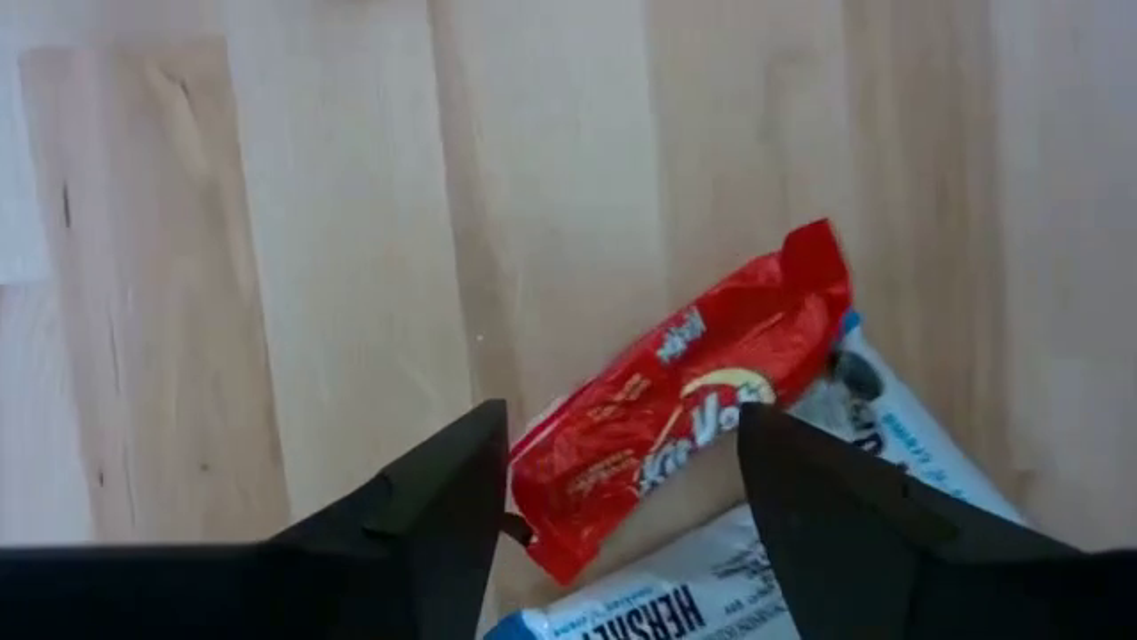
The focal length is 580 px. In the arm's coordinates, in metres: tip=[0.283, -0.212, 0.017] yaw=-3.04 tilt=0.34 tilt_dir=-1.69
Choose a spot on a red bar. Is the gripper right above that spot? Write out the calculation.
Red bar: at (684, 427)
Going straight down, the gripper lands at: (621, 420)
Gap right in the picture: about 0.012 m
Gap up in the picture: about -0.001 m
Picture right, in the arm's axes = (cos(yaw), sin(yaw)) = (cos(-3.04), sin(-3.04)) = (-0.995, -0.101)
Picture up, in the arm's axes = (-sin(yaw), cos(yaw)) = (0.101, -0.995)
Move = gap right * picture right + gap up * picture up = 0.012 * (-0.995, -0.101) + (-0.001) * (0.101, -0.995) = (-0.012, 0.000) m
Target = tip + move = (0.283, -0.212) + (-0.012, 0.000) = (0.271, -0.212) m
Distance to move = sqrt((-0.012)^2 + 0.000^2) = 0.012 m
Lined up (within 0.02 m)? 0.012 < 0.02, so yes
